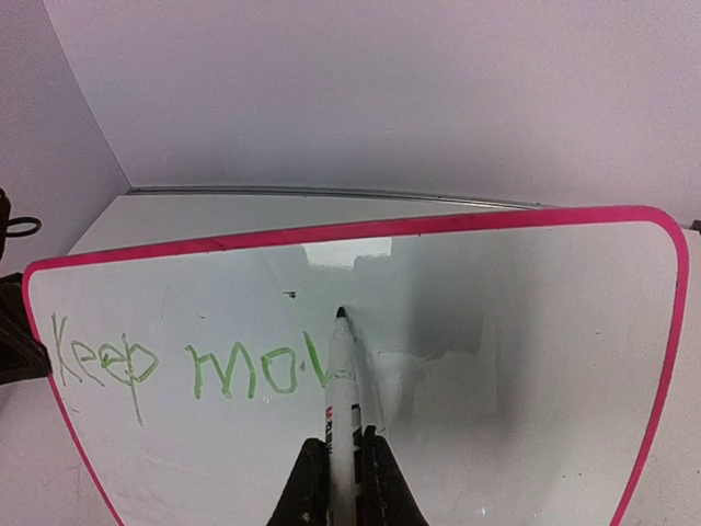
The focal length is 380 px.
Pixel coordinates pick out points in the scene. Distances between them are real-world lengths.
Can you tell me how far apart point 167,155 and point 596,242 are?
767 millimetres

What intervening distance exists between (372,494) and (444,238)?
91 mm

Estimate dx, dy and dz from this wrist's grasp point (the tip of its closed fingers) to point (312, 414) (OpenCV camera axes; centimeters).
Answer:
(-1.5, 1.5, 6.3)

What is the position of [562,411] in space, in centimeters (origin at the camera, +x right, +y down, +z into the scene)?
(9.8, 6.6, 14.0)

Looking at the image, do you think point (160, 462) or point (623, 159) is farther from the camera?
point (623, 159)

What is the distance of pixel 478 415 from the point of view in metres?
0.146

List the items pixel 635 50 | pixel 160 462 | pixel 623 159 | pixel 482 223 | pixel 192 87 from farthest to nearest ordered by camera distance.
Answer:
pixel 192 87, pixel 623 159, pixel 635 50, pixel 160 462, pixel 482 223

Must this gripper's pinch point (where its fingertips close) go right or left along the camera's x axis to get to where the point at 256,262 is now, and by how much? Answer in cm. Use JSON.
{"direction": "left", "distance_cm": 3.6}

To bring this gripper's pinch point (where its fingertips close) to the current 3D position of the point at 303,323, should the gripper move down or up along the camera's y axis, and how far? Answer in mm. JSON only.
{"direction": "up", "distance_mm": 27}

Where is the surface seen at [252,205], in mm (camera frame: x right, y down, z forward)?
(-148, -96, 607)

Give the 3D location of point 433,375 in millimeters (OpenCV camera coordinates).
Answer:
(37, 45, 145)

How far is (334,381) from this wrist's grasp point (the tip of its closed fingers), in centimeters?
2.3

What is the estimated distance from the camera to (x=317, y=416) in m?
0.157

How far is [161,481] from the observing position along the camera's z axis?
0.185 meters

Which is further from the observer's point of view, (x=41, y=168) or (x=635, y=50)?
(x=41, y=168)

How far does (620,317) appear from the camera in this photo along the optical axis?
0.127 meters

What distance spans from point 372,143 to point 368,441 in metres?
0.512

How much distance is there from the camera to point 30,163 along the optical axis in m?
0.543

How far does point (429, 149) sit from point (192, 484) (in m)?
0.498

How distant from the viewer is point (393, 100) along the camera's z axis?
0.480 meters

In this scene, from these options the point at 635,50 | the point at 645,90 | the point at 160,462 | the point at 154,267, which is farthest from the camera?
the point at 645,90

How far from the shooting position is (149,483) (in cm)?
18.8

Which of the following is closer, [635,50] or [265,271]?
[265,271]

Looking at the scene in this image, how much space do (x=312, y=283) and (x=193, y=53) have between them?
541mm

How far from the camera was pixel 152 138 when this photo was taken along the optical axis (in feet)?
2.216

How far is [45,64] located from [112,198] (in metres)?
0.357

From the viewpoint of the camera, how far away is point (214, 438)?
169 mm
